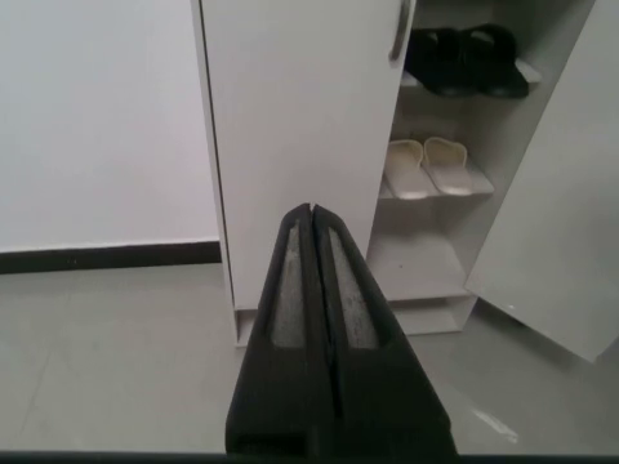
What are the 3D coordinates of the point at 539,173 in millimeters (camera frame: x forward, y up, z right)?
(658, 87, 341)

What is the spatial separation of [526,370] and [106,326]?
89.5 cm

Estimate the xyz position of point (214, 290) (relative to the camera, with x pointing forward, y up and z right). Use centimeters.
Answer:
(98.4, -13.8, -22.5)

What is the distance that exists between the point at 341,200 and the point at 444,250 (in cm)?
39.6

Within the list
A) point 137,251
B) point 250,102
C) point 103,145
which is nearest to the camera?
point 250,102

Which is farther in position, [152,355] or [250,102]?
[152,355]

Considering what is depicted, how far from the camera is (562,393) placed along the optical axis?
0.871m

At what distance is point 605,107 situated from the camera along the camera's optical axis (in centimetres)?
56.9

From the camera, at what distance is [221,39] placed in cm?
45.3

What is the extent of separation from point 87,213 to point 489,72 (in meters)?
0.815

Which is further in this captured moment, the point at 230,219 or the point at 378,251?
the point at 378,251

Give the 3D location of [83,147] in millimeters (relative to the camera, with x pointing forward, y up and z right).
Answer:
(798, 166, -445)

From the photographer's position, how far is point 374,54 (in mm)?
500

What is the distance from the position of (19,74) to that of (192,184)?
363mm

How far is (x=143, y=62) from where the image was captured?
715mm

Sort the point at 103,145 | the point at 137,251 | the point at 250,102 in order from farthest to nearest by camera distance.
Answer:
1. the point at 137,251
2. the point at 103,145
3. the point at 250,102

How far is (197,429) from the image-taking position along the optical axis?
2.470ft

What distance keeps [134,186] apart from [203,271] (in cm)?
26.7

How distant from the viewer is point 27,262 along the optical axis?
3.125ft

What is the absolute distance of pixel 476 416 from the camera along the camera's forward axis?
2.693 feet

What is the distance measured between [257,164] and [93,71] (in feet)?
1.266

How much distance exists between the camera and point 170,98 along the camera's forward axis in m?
0.765

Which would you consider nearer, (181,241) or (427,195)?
(427,195)
